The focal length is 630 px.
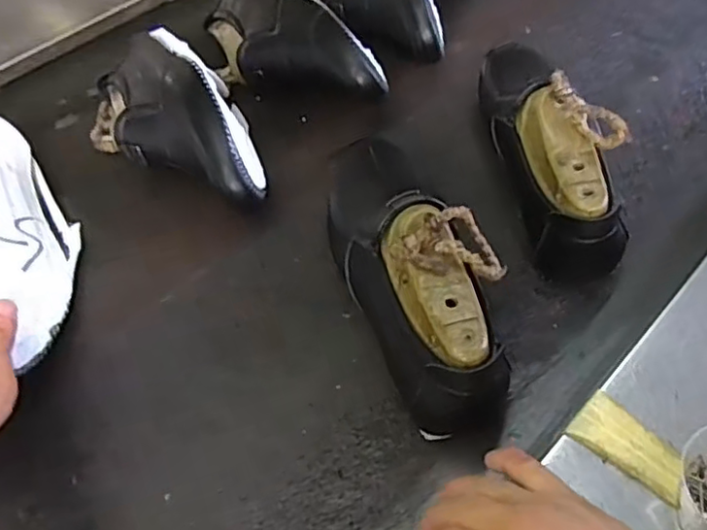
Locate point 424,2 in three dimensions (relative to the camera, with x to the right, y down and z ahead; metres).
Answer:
(0.074, -0.262, 0.630)

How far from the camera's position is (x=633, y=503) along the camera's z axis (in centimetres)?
32.6

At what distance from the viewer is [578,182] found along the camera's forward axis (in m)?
0.428

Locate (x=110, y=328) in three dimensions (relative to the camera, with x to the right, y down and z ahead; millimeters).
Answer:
(-186, 50, 510)

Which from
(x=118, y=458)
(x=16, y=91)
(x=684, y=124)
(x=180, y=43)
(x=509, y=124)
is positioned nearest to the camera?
(x=118, y=458)

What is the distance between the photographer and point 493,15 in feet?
2.409

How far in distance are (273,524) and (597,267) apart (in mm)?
299

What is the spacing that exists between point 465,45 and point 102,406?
0.525 metres

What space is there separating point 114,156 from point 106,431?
0.298 m

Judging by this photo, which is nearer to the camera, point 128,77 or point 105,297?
point 105,297

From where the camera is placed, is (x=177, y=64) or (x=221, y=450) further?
(x=177, y=64)

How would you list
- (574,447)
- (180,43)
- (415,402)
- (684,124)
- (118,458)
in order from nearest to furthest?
1. (574,447)
2. (415,402)
3. (118,458)
4. (684,124)
5. (180,43)

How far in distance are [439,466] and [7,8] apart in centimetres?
77.0

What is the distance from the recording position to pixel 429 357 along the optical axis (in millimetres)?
382

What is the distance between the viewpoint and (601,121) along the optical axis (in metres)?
0.425

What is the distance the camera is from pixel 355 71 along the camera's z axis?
58.5 cm

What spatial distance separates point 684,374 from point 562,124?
19.6cm

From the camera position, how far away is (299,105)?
0.655 m

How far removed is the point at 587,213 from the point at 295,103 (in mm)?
349

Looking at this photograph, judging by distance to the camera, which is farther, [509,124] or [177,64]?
[177,64]

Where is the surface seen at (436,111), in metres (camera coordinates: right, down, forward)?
(0.088, -0.158, 0.641)

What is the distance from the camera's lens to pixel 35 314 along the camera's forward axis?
492 millimetres

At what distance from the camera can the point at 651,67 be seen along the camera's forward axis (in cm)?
61.7
